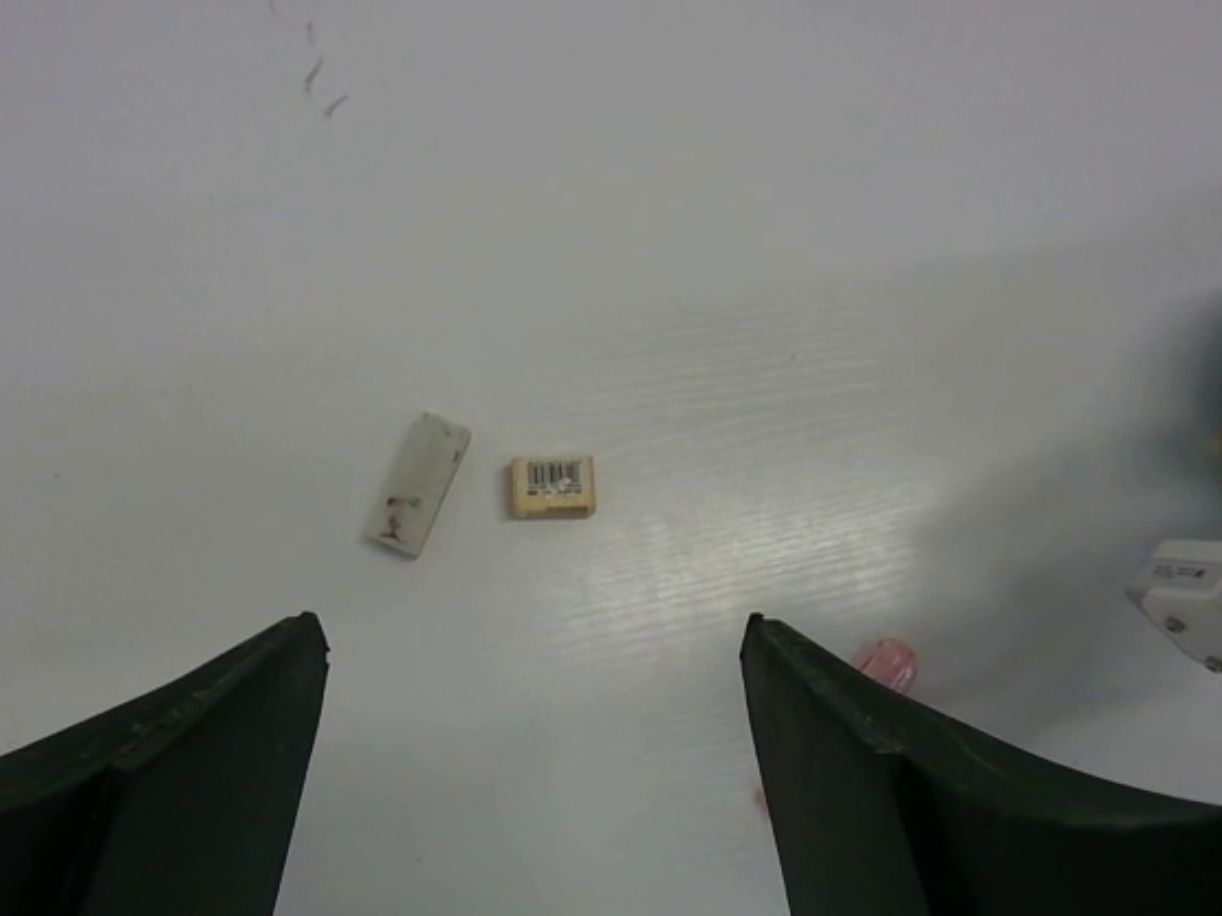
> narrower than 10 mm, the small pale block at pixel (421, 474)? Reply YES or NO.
NO
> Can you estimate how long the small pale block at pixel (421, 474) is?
54 mm
